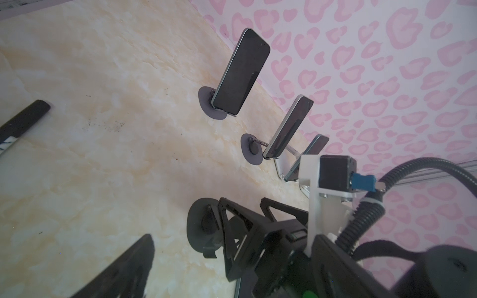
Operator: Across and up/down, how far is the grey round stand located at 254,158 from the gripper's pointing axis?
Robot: Right: 5.5 cm and down: 13.2 cm.
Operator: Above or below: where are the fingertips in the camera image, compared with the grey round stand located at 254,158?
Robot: Below.
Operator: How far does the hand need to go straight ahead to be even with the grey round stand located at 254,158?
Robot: 31.7 cm.
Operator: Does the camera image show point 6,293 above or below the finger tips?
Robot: Below.
